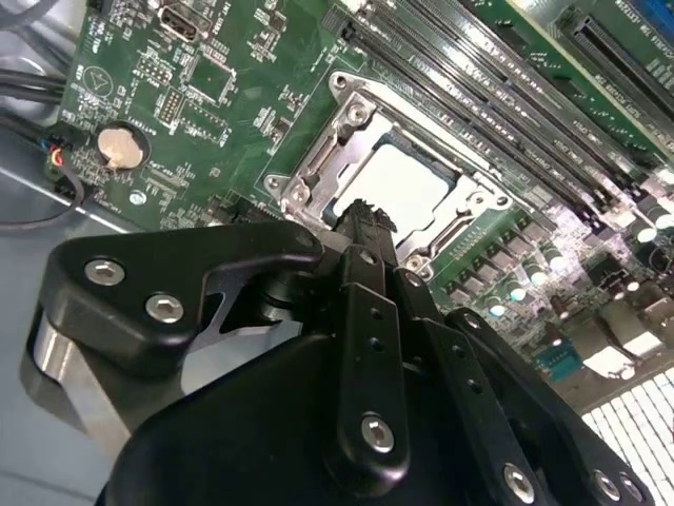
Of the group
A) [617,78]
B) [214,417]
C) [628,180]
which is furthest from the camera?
[628,180]

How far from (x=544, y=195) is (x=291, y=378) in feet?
0.557

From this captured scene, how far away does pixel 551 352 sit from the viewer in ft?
0.835

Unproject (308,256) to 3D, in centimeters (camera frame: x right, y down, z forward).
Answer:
(-0.7, 0.1, 10.5)

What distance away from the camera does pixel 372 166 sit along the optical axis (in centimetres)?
18.3

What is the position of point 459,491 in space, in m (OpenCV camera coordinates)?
(0.020, 0.038, 0.066)

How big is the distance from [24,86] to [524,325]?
0.285 metres

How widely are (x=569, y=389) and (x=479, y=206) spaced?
0.135 meters

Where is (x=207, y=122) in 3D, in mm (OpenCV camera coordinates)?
(-56, -56, 183)

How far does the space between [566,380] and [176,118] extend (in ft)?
0.847

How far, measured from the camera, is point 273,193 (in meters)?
0.201

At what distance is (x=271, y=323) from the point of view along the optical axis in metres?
0.107

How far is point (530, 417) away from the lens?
93mm

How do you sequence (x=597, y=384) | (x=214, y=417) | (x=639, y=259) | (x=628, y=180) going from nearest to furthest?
(x=214, y=417) → (x=628, y=180) → (x=639, y=259) → (x=597, y=384)

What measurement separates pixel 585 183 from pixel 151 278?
0.189 metres

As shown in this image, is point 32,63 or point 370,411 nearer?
point 370,411

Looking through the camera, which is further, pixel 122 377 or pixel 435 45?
pixel 435 45

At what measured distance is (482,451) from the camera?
0.067m

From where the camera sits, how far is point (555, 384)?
0.254 metres

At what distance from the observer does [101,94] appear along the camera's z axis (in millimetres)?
178

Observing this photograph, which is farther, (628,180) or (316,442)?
(628,180)

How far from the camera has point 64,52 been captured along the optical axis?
18.3 cm

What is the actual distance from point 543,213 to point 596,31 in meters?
0.082
